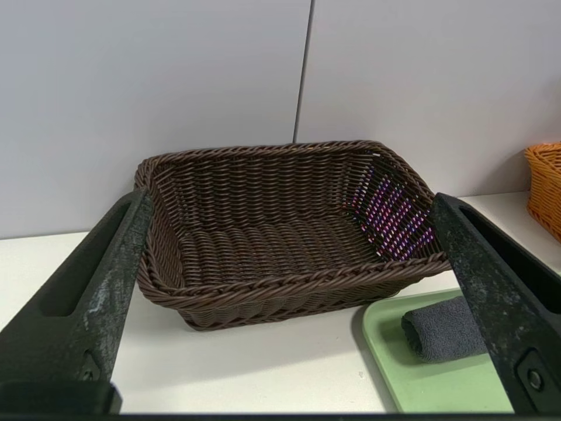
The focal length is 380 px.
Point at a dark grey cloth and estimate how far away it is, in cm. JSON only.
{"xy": [439, 326], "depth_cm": 33.2}
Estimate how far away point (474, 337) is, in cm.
33.3
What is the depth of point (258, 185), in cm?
44.8
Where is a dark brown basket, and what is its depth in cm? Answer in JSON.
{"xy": [291, 233], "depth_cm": 46.6}
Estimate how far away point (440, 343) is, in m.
0.325
